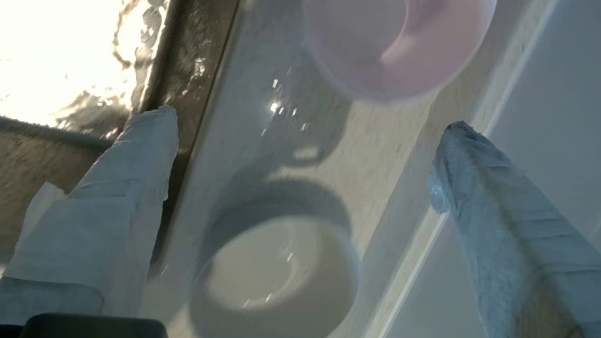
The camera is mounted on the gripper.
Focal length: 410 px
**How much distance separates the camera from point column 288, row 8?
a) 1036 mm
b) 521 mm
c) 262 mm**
c) 262 mm

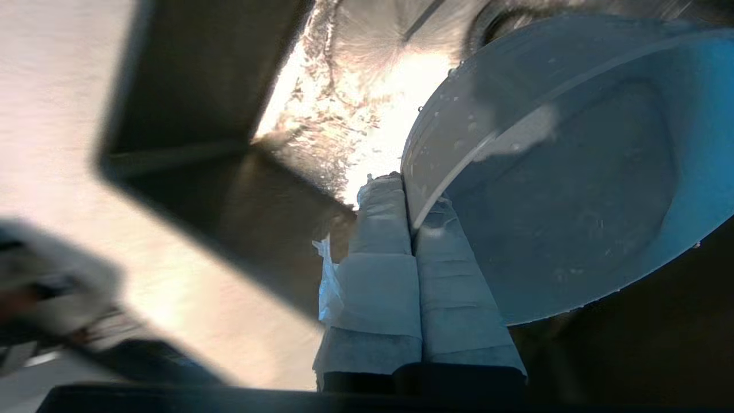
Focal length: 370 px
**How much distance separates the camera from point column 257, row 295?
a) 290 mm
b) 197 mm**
a) 290 mm

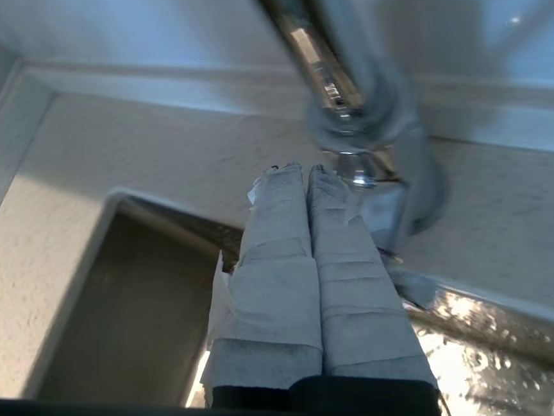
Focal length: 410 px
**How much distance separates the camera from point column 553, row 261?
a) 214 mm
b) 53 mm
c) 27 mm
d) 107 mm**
a) 214 mm

